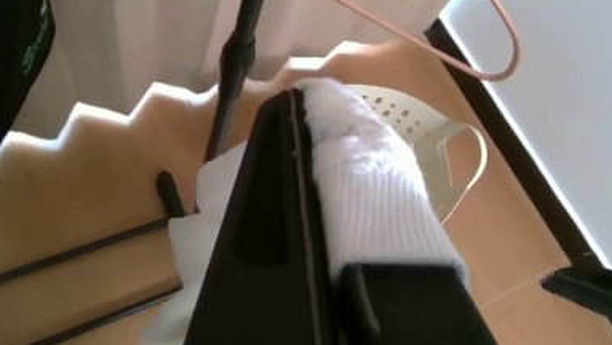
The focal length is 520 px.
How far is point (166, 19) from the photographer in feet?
3.71

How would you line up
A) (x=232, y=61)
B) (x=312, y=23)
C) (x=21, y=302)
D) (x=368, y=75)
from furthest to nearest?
(x=368, y=75)
(x=312, y=23)
(x=21, y=302)
(x=232, y=61)

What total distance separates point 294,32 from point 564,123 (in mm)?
764

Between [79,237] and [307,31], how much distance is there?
777 millimetres

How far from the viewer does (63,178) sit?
1.26 m

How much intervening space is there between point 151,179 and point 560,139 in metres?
1.10

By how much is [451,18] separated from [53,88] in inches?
46.43

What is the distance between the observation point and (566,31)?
1.34m

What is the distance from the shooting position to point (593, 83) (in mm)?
1333

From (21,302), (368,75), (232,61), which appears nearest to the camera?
(232,61)

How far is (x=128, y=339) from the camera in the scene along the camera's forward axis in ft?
3.81

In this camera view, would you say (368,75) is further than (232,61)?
Yes

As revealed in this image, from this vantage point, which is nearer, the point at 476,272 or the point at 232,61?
the point at 232,61

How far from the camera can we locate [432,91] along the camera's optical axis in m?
1.67

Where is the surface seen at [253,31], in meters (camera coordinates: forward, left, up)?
(0.511, 0.053, 0.141)

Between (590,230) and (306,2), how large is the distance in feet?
3.28

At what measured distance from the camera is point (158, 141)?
136.2 centimetres

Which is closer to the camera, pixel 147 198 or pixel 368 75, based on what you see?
pixel 147 198

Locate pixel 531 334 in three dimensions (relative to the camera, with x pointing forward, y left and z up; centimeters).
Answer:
(142.6, -57.6, -41.5)

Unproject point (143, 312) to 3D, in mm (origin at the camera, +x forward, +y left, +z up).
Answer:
(1190, 371, -315)

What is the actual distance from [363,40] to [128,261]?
93.2 centimetres

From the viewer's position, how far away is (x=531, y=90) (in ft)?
4.91

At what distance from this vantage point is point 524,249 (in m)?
1.53
